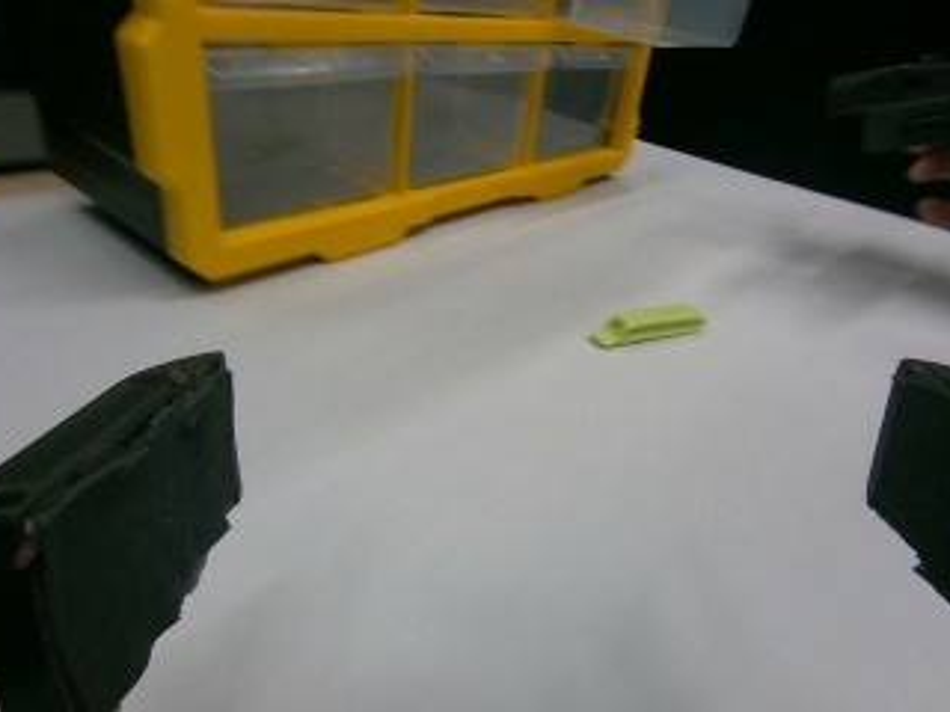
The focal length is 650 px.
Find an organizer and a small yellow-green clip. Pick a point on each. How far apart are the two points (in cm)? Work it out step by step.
Organizer: pixel (277, 129), depth ≈ 30.4 cm
Small yellow-green clip: pixel (657, 321), depth ≈ 31.5 cm
Offset in the image plane ≈ 20.4 cm
Depth offset = 31.5 - 30.4 = 1.1 cm
Distance = √(offset in the image plane² + depth offset²) = √(20.4² + 1.1²) = 20.4 cm
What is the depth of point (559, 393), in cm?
27.0
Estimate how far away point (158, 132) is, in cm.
25.3
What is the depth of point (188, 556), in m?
0.08
